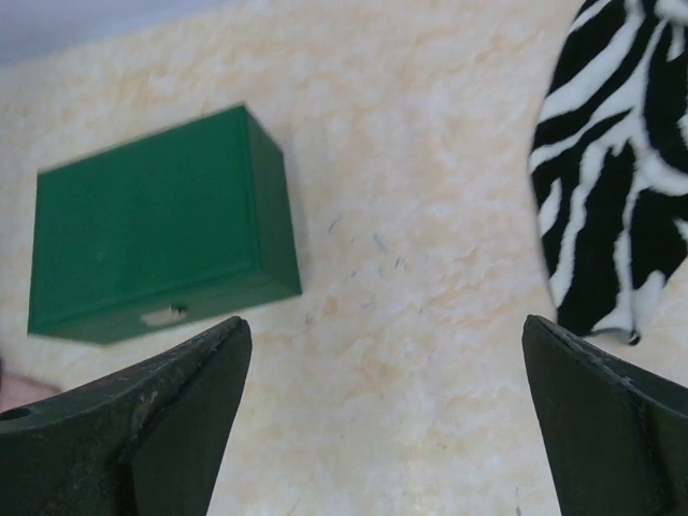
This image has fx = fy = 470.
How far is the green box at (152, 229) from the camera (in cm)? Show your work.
Physical size ≈ 24.2 cm
Edge pixels: (32, 260), (288, 196)
Size in the image = √((288 − 32)² + (260 − 196)²) = 264 px
Distance from the camera = focal length × physical size / size in the image = 470 × 24.2 / 264 = 43.1 cm
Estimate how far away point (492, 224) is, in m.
0.441
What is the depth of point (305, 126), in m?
0.520
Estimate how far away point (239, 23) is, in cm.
58.9
